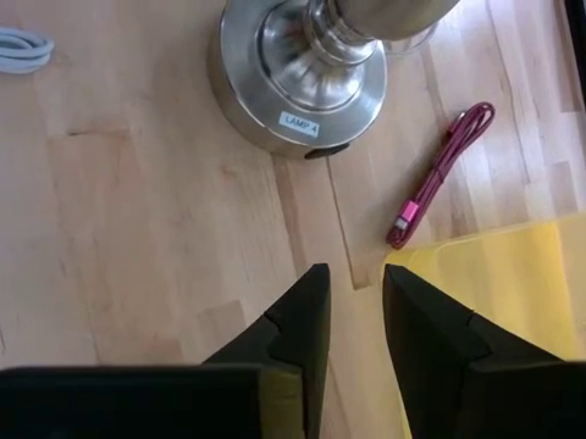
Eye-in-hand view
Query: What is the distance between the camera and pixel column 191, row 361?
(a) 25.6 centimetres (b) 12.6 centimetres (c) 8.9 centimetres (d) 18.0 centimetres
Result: (a) 25.6 centimetres
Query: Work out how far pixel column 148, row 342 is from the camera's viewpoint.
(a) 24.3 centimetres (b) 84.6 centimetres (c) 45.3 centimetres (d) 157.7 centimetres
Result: (a) 24.3 centimetres
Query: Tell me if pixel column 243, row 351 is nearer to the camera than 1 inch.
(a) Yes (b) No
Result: (b) No
